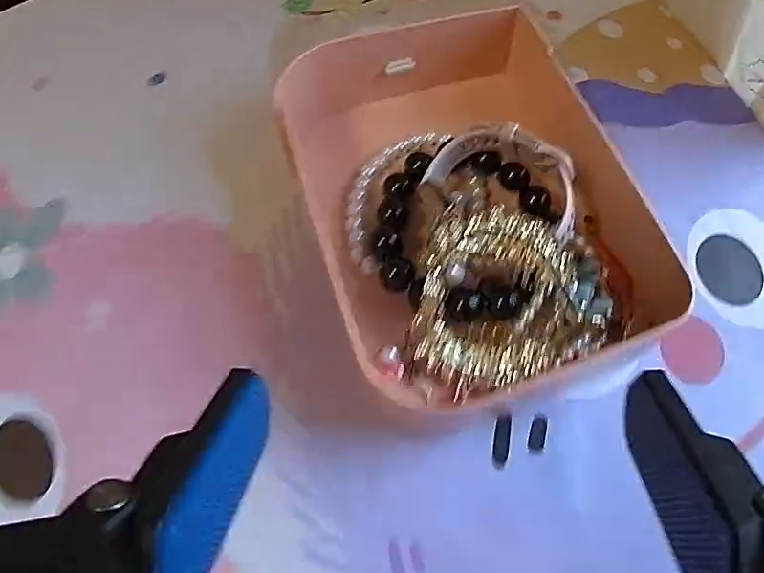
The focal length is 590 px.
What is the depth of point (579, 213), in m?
0.27
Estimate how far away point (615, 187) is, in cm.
24.6
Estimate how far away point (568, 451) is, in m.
0.22
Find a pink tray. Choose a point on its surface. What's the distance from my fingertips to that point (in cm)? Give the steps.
Where the fingertips would meet: at (439, 381), depth ≈ 13.1 cm
Pink tray: at (355, 95), depth ≈ 29.3 cm
Forward = object depth − fingertip depth = 29.3 − 13.1 = 16.2 cm
Right of the fingertips ≈ -4.3 cm
Down from the fingertips ≈ -10.3 cm
Distance = √(forward² + right² + down²) = √(16.2² + (-4.3)² + (-10.3)²) = 19.7 cm
